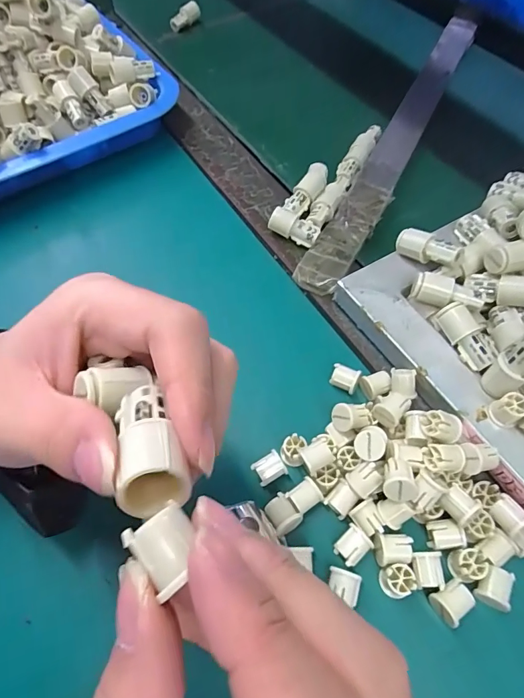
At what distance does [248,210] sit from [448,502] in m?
0.264

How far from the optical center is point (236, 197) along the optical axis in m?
0.366

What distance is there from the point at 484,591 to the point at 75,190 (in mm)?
427

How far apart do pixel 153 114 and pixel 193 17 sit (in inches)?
11.05

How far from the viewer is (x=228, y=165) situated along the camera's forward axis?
39.2cm

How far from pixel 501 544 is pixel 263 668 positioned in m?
0.192

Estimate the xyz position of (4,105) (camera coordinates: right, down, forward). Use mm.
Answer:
(-211, -200, 348)

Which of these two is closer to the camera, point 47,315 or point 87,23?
point 47,315

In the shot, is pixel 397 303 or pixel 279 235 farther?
pixel 279 235

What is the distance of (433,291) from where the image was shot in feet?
0.877

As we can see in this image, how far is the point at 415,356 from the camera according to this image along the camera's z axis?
262 mm

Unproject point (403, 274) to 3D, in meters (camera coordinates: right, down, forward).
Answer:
(0.098, -0.051, 0.293)

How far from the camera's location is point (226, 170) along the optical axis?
389 millimetres

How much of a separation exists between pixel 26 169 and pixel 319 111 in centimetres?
33.0

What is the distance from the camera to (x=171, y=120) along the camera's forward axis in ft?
1.309

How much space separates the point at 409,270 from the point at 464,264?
1.35 inches

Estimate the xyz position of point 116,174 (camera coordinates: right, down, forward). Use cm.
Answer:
(-13.7, -16.4, 40.0)

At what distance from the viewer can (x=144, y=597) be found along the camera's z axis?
9.1 centimetres

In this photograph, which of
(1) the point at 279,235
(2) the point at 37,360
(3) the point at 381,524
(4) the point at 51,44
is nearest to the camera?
(2) the point at 37,360

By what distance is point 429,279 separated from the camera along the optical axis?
10.54 inches

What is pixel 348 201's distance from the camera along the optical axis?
13.51 inches

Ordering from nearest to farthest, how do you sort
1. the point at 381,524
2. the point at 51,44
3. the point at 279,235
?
the point at 381,524, the point at 279,235, the point at 51,44

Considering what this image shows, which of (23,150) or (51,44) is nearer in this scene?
(23,150)
